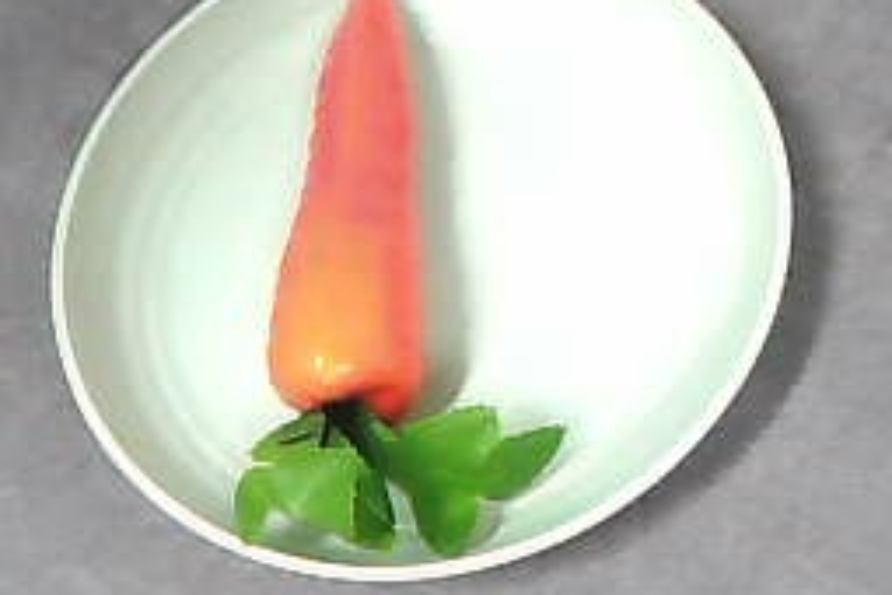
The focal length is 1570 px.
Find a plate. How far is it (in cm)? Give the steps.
Position in the image: (603, 155)
Edge pixels: (54, 248), (788, 248)
Size in the image = 788 - 54 = 734 px
Real size ≈ 19.4 cm
Depth = focal length × real size / size in the image = 1570 × 19.4 / 734 = 41.5 cm
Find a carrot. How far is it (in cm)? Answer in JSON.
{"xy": [348, 295], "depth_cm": 39.4}
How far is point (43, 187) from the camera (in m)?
0.473
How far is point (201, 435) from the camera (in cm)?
42.3
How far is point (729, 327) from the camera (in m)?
0.398
